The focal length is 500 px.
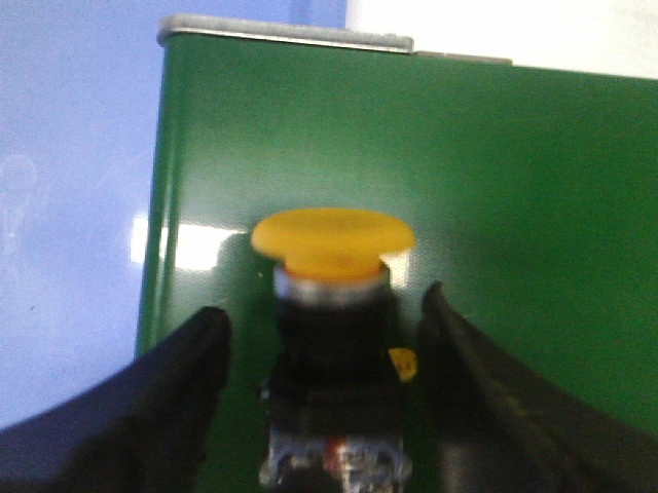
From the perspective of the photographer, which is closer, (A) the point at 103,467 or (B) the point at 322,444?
(A) the point at 103,467

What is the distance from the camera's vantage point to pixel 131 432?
0.072m

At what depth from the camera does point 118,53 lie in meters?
0.219

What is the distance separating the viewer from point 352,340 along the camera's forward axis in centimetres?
11.3

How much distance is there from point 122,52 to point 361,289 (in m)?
0.170

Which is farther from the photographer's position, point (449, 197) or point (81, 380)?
point (81, 380)

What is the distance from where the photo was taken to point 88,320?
0.696 feet

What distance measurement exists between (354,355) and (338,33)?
3.85 inches

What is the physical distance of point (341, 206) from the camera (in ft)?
0.503

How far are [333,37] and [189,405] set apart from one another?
0.370ft

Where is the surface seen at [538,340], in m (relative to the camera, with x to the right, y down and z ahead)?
(0.063, 0.036, 0.154)

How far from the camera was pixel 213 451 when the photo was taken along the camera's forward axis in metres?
0.146

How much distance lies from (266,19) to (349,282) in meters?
0.146

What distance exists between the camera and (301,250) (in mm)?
116

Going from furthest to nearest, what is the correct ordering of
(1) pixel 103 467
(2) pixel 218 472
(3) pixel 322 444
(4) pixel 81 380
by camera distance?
(4) pixel 81 380 > (2) pixel 218 472 > (3) pixel 322 444 > (1) pixel 103 467

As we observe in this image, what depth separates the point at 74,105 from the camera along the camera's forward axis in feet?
0.712

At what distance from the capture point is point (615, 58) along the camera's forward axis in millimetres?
238

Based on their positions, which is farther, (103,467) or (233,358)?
(233,358)

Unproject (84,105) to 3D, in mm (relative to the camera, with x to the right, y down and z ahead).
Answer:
(-105, -51, 217)

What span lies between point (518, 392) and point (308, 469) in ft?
0.161

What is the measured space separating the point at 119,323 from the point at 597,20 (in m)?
0.255

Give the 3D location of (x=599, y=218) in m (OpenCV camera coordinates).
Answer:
(0.084, -0.002, 0.158)

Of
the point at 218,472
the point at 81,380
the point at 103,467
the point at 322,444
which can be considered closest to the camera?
the point at 103,467
